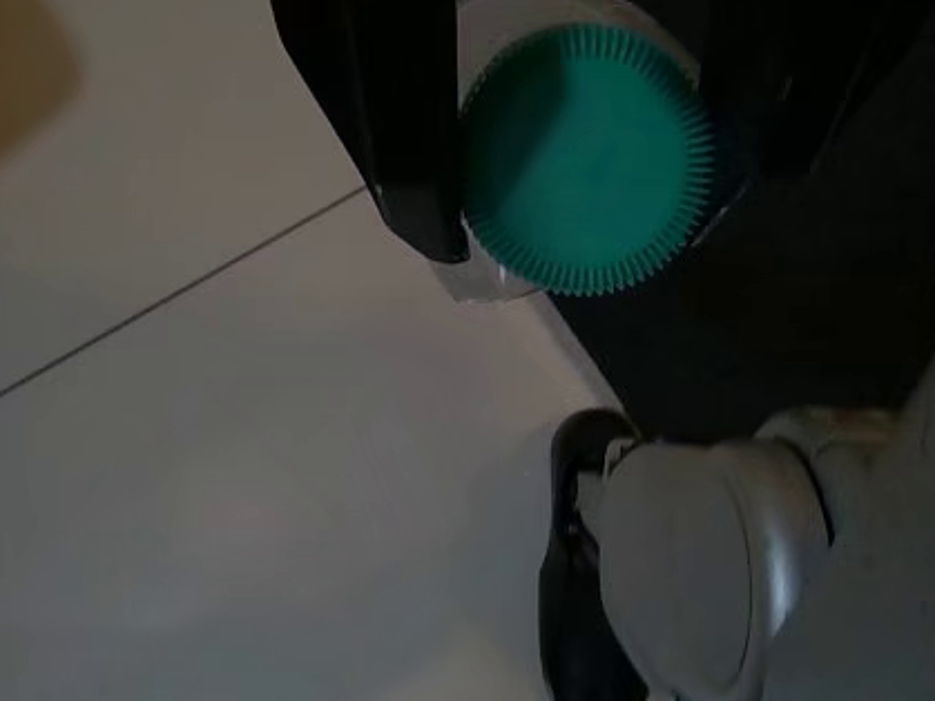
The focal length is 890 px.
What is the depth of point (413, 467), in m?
0.575
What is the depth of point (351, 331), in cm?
59.8
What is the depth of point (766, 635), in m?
0.203
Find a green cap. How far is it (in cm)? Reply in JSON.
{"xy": [583, 128], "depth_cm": 9.5}
